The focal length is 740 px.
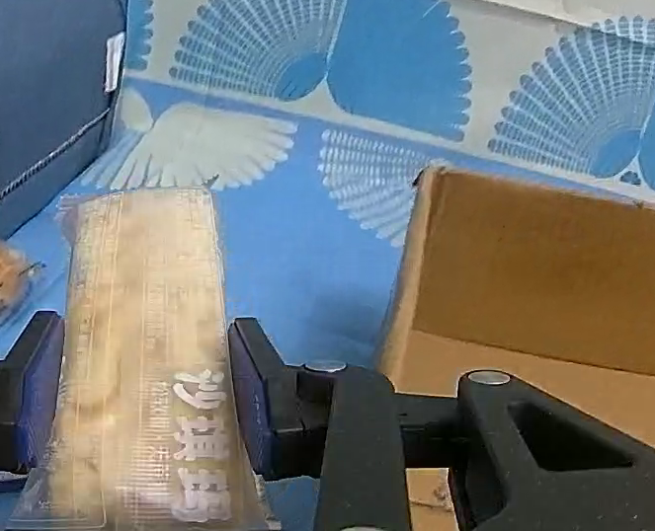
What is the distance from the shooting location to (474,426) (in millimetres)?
88

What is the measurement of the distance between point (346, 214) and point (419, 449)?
0.51 meters

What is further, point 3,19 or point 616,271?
point 3,19

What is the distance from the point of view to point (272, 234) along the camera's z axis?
554 millimetres

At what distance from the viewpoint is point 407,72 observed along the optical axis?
0.64 meters

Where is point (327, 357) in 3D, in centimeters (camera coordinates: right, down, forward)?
(0.1, 5.5, 44.1)

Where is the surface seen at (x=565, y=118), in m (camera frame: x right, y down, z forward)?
(0.219, -0.123, 0.637)

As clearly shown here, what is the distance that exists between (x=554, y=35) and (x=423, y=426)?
0.60 m

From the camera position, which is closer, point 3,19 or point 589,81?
point 3,19

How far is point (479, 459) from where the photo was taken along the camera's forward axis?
84mm

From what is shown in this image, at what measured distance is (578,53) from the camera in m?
0.62

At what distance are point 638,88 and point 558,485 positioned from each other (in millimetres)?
633

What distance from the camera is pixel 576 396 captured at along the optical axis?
0.40 m

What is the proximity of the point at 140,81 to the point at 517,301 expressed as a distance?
42.4 cm

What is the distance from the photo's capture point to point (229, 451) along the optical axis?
0.12 m

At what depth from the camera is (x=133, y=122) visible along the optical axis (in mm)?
661

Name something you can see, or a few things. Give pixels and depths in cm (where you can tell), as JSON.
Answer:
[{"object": "blue fan-print cloth", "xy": [313, 189], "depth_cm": 62.6}, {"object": "long clear-wrapped bar", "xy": [145, 337]}, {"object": "cardboard box", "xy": [600, 287], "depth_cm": 39.5}]

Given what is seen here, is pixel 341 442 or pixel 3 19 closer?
pixel 341 442
